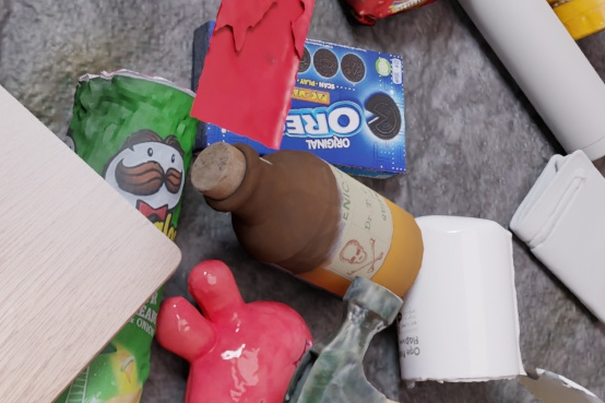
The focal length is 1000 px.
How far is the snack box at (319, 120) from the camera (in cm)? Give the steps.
Edges: (190, 82), (404, 120)
True size ~ 13.9 cm
Size in pixels = sqrt((404 - 190)**2 + (120 - 82)**2) = 217 px
Depth = focal length * true size / size in pixels = 1000 * 13.9 / 217 = 64.1 cm
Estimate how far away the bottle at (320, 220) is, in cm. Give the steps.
Edges: (194, 161), (418, 273)
True size ~ 14.4 cm
Size in pixels = sqrt((418 - 194)**2 + (273 - 161)**2) = 250 px
Depth = focal length * true size / size in pixels = 1000 * 14.4 / 250 = 57.6 cm
